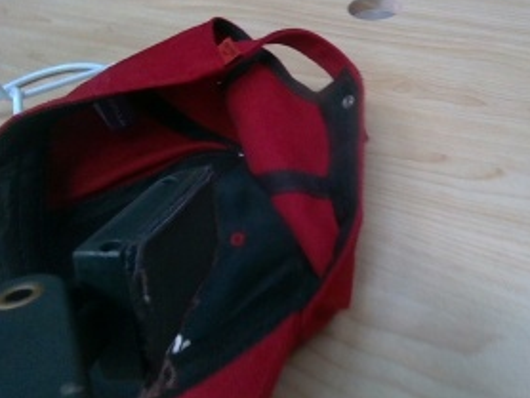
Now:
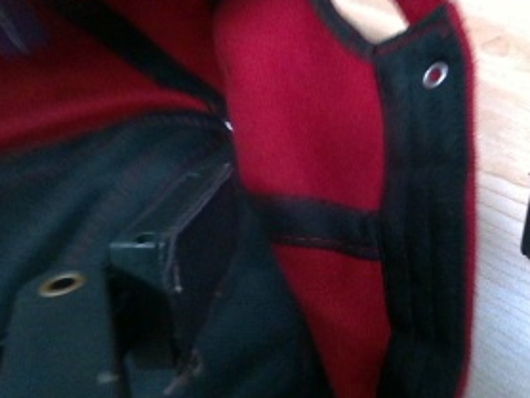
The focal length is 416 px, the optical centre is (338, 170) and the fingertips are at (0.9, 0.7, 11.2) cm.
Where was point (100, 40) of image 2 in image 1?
[162, 120]
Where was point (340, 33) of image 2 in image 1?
[296, 90]
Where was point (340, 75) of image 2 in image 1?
[299, 110]
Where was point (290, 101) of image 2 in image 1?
[273, 128]
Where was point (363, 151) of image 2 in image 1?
[315, 145]
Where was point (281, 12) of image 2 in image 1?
[261, 84]
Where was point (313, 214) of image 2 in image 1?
[290, 177]
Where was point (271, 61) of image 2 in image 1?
[260, 110]
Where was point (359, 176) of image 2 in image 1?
[314, 157]
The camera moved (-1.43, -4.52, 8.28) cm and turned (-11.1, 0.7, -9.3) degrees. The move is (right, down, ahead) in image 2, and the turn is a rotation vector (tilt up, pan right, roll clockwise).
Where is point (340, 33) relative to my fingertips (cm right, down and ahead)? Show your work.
In image 1: (296, 90)
Lens distortion: small
Corrected for the turn = (296, 90) rotated by (11.1, -0.7, 9.3) degrees = (309, -4)
Parallax in y = -4 − 33 = -37 px
Pixels from centre = -4 − 170 = -174 px
Depth = (focal length × move down − pixels from centre × move ahead) ÷ parallax = (416 × (-4.52) − (-174) × 8.28) ÷ (-37) = (-1880.32 − (-1440.72)) ÷ (-37) = -439.6 ÷ (-37) = 11.9 cm
Right of the camera = (x − centre x) × depth ÷ focal length = (340 − 338) × 11.9 ÷ 416 = 0.1 cm
Down from the camera = (y − centre y) × depth ÷ focal length = (33 − 170) × 11.9 ÷ 416 = -3.9 cm
Offset = (right, down, depth) − fingertips = (0.1, -3.9, 11.9) − (0.9, 0.7, 11.2) = (-0.8, -4.6, 0.7) cm
Would the fingertips close on that exact spot? no
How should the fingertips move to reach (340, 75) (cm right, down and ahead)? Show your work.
In image 1: (299, 110)
Lens distortion: small
Corrected for the turn = (299, 110) rotated by (11.1, -0.7, 9.3) degrees = (309, 18)
Parallax in y = 18 − 75 = -57 px
Pixels from centre = 18 − 170 = -152 px
Depth = (focal length × move down − pixels from centre × move ahead) ÷ parallax = (416 × (-4.52) − (-152) × 8.28) ÷ (-57) = (-1880.32 − (-1258.56)) ÷ (-57) = -621.76 ÷ (-57) = 10.9 cm
Right of the camera = (x − centre x) × depth ÷ focal length = (340 − 338) × 10.9 ÷ 416 = 0.1 cm
Down from the camera = (y − centre y) × depth ÷ focal length = (75 − 170) × 10.9 ÷ 416 = -2.5 cm
Offset = (right, down, depth) − fingertips = (0.1, -2.5, 10.9) − (0.9, 0.7, 11.2) = (-0.8, -3.2, -0.3) cm
Would the fingertips close on that exact spot? no
